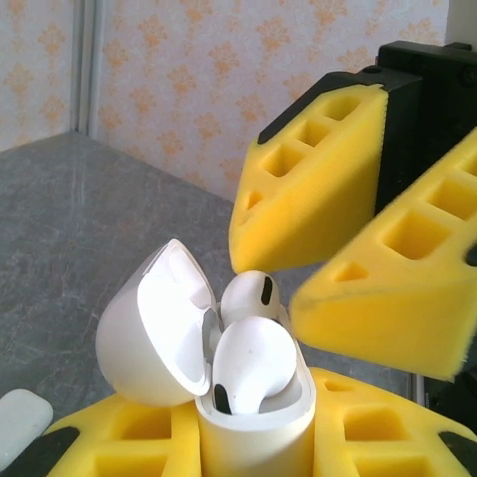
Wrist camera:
Input: If the lid and the earbud at column 255, row 355 are sorted by x with reverse=False, which ends up last, the earbud at column 255, row 355 or the lid?
Output: the earbud
Input: Suppose someone mistakenly exchanged the positions of the lid and the earbud at column 255, row 355. Would the lid end up on the right or left of the earbud at column 255, row 355 from this camera's view?
Output: right
